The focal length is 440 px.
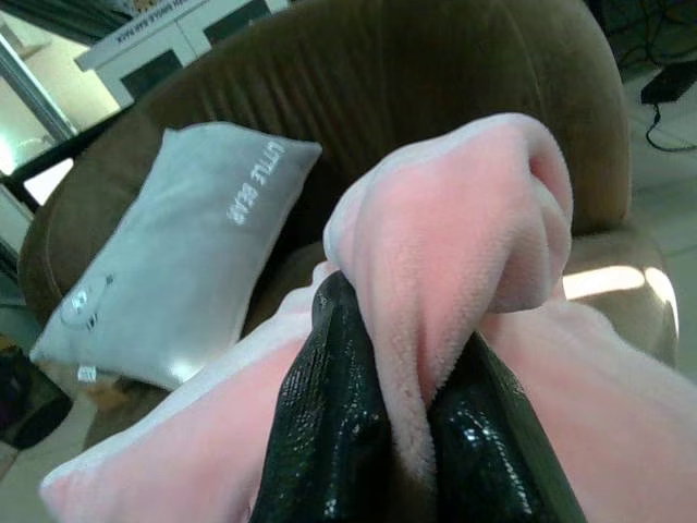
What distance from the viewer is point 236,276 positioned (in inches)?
21.69

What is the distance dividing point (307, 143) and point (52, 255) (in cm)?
41.8

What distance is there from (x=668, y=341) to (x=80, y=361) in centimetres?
62.5

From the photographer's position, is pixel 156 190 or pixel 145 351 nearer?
pixel 145 351

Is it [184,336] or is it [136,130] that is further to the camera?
[136,130]

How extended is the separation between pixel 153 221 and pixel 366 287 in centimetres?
55.4

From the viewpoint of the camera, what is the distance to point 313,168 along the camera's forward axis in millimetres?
712

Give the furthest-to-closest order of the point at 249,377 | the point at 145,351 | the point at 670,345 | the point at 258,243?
the point at 258,243, the point at 145,351, the point at 670,345, the point at 249,377

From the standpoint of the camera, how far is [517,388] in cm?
6.0

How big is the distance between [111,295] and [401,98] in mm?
452

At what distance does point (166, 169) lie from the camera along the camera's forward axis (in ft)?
2.05

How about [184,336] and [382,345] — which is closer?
[382,345]

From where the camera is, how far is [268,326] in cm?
13.1

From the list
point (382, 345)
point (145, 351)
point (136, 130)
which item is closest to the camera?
point (382, 345)

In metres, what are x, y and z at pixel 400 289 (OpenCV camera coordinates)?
(0.007, 0.004, 0.060)

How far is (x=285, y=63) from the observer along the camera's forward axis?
0.72 meters

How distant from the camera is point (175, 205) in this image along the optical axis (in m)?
0.57

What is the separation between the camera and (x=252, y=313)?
611 mm

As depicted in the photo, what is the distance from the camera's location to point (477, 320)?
0.202 ft

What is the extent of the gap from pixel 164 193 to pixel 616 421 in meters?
0.59

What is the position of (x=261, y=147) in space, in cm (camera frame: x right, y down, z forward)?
(-12.5, -15.9, 64.4)

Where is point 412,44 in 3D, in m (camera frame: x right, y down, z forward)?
(0.083, -0.276, 0.572)

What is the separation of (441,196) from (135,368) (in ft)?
1.68
